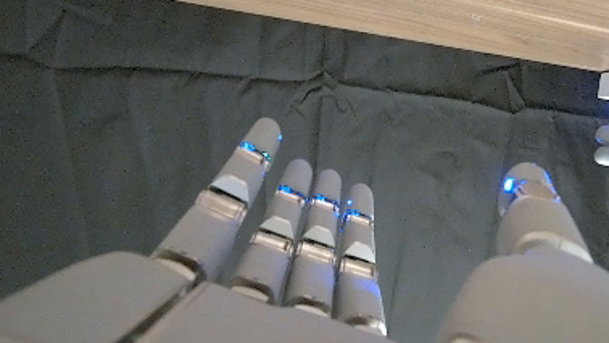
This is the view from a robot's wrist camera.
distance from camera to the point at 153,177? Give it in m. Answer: 0.663 metres.
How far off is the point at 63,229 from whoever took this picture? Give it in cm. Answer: 66.8 centimetres.
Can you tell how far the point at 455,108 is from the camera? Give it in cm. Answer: 68.1 centimetres.
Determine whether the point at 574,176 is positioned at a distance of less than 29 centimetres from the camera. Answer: No.
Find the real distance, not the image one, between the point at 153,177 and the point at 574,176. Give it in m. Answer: 0.854 metres.
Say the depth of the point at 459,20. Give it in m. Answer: 0.460 metres.
